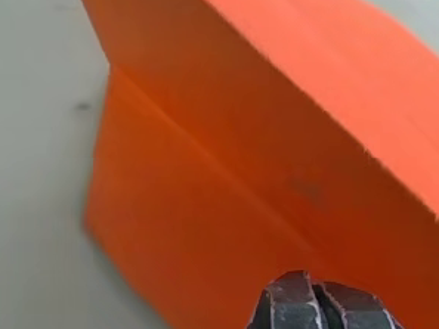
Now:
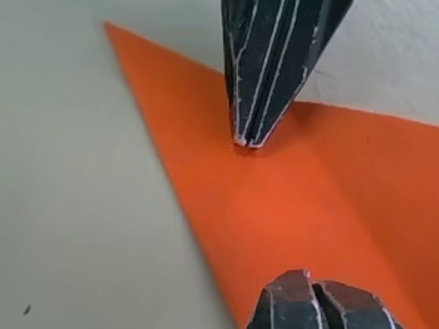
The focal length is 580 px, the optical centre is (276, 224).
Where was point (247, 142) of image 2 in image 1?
moved
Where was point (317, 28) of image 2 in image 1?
moved
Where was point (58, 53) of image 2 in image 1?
out of view
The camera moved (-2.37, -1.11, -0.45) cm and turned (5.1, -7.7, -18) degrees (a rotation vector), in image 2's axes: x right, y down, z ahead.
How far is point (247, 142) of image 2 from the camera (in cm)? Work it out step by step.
Match in image 1: it moved, so can't triangulate
Estimated depth ~ 13.3 cm
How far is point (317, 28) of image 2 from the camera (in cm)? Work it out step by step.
Match in image 1: it moved, so can't triangulate
Estimated depth ~ 13.3 cm
